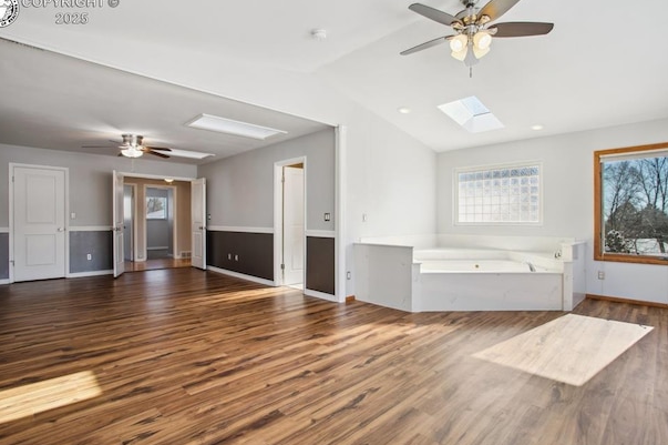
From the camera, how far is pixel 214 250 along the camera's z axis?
7695 mm

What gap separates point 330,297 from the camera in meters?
4.99

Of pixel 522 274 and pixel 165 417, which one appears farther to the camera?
pixel 522 274

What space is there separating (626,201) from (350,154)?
158 inches

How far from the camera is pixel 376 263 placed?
480 cm

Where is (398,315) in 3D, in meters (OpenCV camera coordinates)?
(0.79, 1.14, 4.24)

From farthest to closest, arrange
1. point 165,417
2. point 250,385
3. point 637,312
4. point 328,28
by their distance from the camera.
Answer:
point 637,312 → point 328,28 → point 250,385 → point 165,417

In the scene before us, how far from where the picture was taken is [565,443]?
1824 millimetres

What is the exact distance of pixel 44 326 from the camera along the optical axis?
147 inches

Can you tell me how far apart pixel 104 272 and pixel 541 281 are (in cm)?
789

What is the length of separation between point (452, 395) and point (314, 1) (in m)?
3.11

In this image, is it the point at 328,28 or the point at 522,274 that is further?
the point at 522,274

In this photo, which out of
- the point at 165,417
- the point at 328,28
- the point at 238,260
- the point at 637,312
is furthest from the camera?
the point at 238,260

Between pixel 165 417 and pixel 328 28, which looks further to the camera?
pixel 328 28

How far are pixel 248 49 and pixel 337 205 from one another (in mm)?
2223

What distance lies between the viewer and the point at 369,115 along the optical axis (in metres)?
5.32

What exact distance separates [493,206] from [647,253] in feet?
7.21

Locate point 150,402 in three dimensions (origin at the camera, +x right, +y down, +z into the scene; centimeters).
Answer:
(-118, 115, 223)

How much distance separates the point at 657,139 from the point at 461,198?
2844 millimetres

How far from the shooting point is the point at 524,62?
3673mm

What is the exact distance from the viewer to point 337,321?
4003mm

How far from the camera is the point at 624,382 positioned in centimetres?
252

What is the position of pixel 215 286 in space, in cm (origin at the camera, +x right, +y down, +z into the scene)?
(-204, 111, 597)
